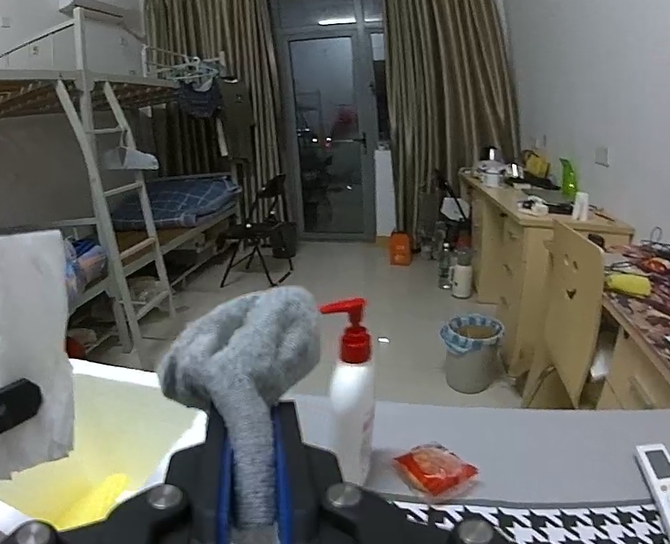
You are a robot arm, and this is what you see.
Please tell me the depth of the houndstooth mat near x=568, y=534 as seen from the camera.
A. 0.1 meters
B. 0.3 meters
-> B
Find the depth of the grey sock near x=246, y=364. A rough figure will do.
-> 0.1 meters
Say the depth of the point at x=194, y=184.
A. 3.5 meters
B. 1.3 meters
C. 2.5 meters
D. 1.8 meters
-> A
